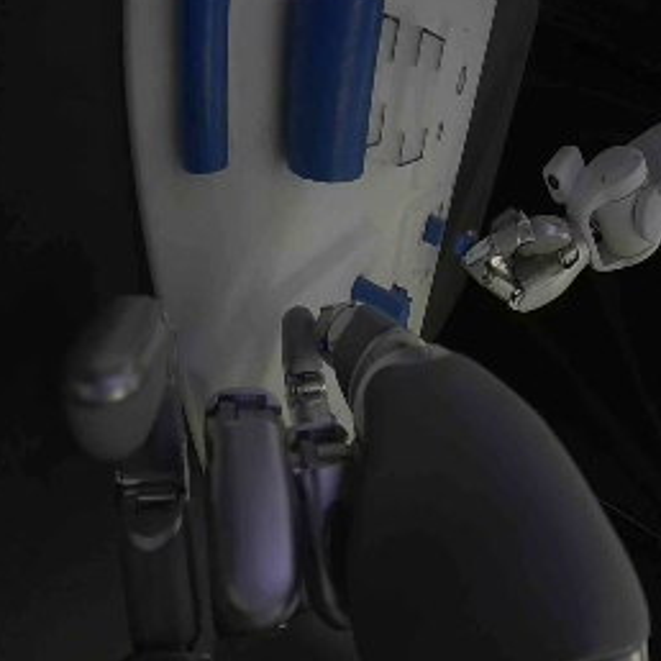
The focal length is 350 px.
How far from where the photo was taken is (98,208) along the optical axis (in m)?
0.09

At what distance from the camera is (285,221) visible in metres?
0.15

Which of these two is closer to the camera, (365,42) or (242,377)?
(365,42)

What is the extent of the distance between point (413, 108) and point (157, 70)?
15.3 centimetres

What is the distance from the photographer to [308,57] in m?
0.11

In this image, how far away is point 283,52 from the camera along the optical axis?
0.384 ft

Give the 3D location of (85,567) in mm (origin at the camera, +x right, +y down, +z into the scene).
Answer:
(-102, 70, 108)

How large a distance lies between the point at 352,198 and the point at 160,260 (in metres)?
0.12

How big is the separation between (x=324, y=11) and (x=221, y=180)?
0.06 metres

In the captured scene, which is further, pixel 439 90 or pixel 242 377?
pixel 439 90

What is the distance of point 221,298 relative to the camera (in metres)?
0.14

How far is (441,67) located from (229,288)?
20.8 centimetres

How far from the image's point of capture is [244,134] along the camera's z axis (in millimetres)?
118

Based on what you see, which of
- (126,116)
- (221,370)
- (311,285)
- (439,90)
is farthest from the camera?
(439,90)

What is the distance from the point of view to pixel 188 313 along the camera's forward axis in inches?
4.79

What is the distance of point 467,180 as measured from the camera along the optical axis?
18.31 inches

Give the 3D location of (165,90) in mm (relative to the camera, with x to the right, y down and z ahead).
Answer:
(-47, -54, 85)

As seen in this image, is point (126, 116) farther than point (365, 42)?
No

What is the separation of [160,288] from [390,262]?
216 millimetres

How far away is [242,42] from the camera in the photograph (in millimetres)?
101

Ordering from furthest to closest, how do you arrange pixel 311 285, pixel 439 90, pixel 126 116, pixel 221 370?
pixel 439 90 → pixel 311 285 → pixel 221 370 → pixel 126 116

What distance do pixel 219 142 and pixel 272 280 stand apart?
0.07m

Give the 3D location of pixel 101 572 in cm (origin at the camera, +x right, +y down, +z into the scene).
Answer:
(-10.0, 7.5, 11.4)
